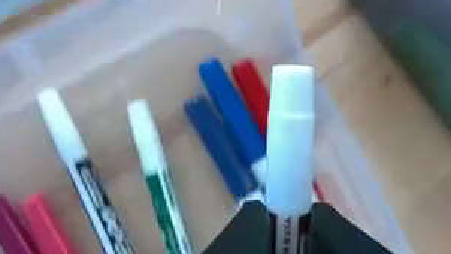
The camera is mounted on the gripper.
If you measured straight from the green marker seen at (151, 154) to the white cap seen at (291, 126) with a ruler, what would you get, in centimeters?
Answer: Approx. 11.5 cm.
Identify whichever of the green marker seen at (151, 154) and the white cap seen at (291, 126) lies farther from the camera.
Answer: The green marker.
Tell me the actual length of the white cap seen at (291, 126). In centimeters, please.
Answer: Approx. 3.0 cm.
